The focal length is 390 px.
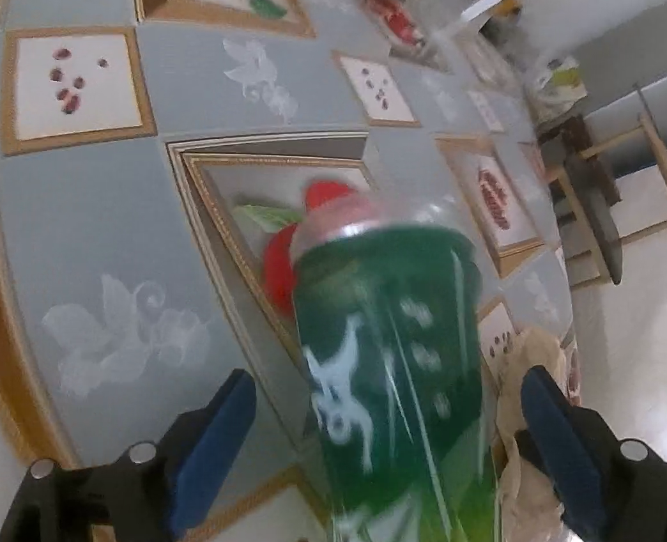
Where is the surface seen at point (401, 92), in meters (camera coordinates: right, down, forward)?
(0.049, -0.138, 0.278)

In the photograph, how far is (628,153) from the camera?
1.51 m

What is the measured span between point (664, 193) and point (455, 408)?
1.96m

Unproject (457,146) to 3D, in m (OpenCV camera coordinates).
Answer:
(0.101, -0.105, 0.305)

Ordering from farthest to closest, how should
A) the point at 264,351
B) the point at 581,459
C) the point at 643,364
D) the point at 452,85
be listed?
the point at 643,364
the point at 452,85
the point at 264,351
the point at 581,459

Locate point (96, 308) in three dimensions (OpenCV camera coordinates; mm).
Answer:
(-76, 12, 108)

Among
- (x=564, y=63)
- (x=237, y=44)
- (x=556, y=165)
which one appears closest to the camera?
(x=237, y=44)

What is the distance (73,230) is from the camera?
10.9 cm

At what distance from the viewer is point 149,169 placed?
0.441 feet

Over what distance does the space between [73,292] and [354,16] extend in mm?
294

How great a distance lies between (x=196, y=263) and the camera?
13.6 centimetres

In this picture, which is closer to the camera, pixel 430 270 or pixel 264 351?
pixel 430 270

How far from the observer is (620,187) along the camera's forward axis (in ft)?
5.01

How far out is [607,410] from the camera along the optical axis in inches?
45.96

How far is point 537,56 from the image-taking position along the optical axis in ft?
4.21

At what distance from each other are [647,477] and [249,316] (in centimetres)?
13.3

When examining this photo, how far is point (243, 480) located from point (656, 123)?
2.14m

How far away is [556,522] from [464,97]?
15.92 inches

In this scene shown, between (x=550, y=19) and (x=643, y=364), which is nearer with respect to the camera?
(x=643, y=364)

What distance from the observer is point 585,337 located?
138.1cm

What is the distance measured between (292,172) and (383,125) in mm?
94

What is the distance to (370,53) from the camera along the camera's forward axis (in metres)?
0.27

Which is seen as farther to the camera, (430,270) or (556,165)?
(556,165)
